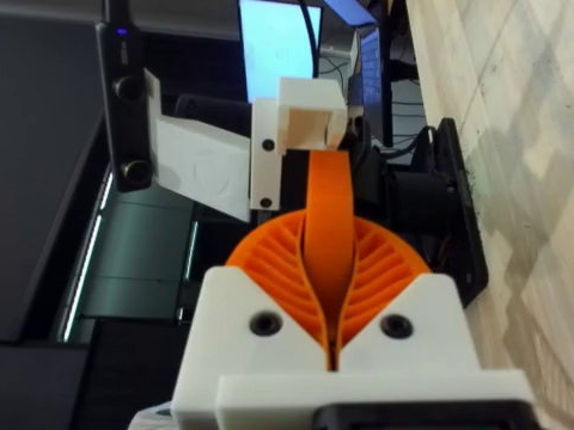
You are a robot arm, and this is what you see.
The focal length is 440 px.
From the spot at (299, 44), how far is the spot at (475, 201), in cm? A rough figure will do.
The distance of the spot at (299, 44) from the spot at (475, 201) is about 178 cm.
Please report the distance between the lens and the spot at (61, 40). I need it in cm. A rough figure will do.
The spot at (61, 40) is at a depth of 351 cm.
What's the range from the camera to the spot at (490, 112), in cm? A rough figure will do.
The spot at (490, 112) appears at a camera distance of 37 cm.
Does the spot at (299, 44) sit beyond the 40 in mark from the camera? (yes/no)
yes
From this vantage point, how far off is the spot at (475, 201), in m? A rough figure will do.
The spot at (475, 201) has a depth from the camera of 0.39 m.
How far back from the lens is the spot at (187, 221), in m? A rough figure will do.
The z-distance from the camera to the spot at (187, 221) is 4.51 m.
